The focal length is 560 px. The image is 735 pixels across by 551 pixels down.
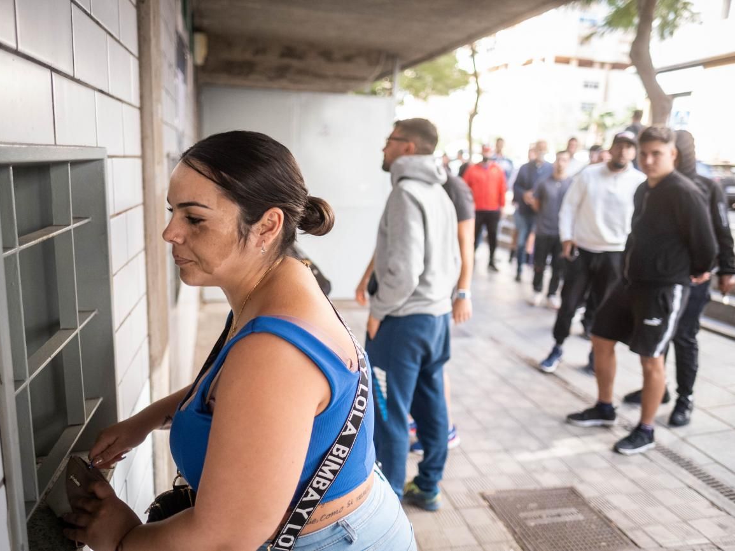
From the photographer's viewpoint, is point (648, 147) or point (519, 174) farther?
point (519, 174)

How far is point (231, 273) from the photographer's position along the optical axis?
1.22 m

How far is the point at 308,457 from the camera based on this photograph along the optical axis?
3.65 feet

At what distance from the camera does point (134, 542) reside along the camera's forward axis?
1018mm

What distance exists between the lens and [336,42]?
6.41 meters

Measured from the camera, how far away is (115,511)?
1.07 meters

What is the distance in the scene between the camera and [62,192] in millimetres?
1354

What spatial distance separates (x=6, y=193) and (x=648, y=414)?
155 inches

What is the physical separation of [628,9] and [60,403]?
984 cm

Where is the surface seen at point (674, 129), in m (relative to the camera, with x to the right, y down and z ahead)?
(2.14, -1.02, 3.95)

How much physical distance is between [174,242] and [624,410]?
4.29 m

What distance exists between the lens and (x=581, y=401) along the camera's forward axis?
15.1ft

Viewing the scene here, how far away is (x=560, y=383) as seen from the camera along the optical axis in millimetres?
4974

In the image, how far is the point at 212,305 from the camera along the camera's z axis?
7.16m

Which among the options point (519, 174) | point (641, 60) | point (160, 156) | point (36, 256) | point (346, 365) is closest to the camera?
point (346, 365)

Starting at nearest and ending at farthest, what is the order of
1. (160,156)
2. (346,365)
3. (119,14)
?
(346,365), (119,14), (160,156)

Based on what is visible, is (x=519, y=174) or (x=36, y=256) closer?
(x=36, y=256)

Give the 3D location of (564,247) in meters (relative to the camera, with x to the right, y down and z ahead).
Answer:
(1.96, -0.28, 5.66)

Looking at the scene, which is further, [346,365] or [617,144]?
[617,144]

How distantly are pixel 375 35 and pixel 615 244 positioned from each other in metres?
3.25

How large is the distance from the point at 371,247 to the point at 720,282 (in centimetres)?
407

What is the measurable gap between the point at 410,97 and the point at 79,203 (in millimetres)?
18369

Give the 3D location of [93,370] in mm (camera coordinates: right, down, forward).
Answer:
(-766, 266, 1567)
